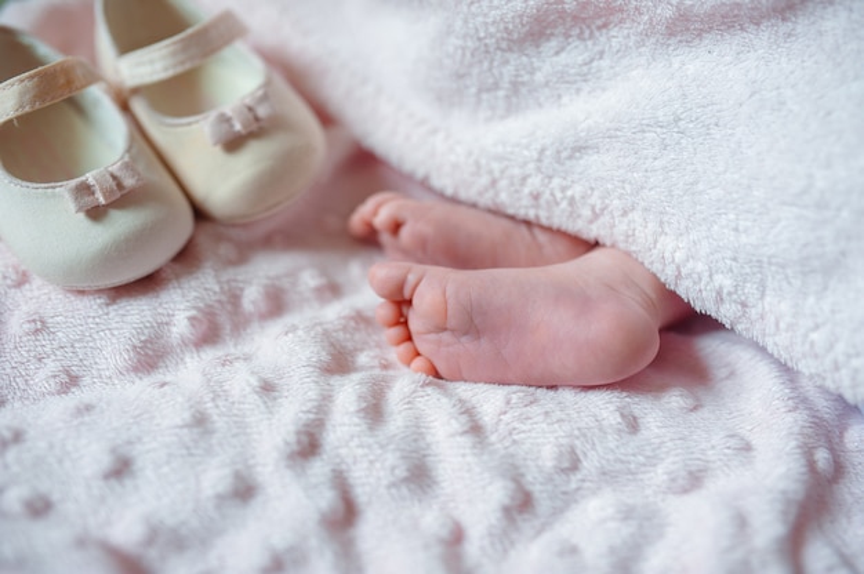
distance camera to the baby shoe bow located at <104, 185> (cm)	29.1
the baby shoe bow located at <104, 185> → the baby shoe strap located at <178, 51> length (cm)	4.9
